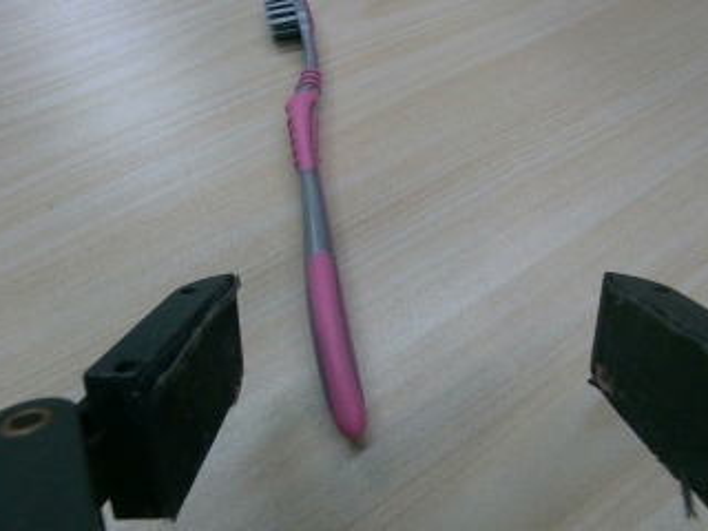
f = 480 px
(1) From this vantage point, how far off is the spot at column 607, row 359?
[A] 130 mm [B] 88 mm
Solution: B
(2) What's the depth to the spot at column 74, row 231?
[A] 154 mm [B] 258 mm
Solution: A
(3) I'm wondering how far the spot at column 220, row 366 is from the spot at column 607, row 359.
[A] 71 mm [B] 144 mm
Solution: A
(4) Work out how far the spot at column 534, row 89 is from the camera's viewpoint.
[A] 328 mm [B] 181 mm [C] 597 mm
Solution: B
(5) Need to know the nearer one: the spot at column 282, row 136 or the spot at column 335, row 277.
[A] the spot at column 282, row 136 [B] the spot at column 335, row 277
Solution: B
